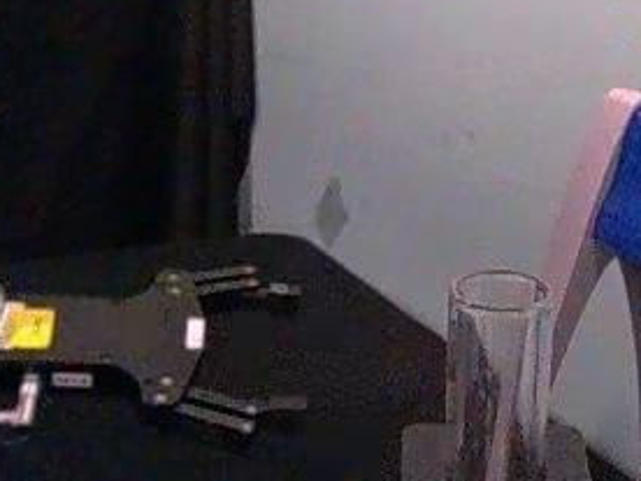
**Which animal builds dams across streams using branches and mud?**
The beaver

**From the spot at (500, 424), how far is the spot at (210, 96)? Round it. Answer in a sentence.**
They're about 0.96 m apart.

**In terms of distance from the camera, does the spot at (365, 386) exceed the spot at (500, 424)?**
yes

**Need the closer of the spot at (168, 479) and the spot at (193, 377) to the camera. Answer in a sentence.**
The spot at (193, 377) is nearer the lens.

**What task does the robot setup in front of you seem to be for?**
Handling a clear glass container

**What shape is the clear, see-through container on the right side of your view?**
A cylinder

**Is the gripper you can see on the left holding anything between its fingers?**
No, it's empty

**Estimate the depth separation of the spot at (210, 96) relative to the spot at (558, 407). Round it. Tell me briefly.**
by 0.41 m

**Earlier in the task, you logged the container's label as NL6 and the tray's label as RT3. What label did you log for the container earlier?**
The container's label was NL6.

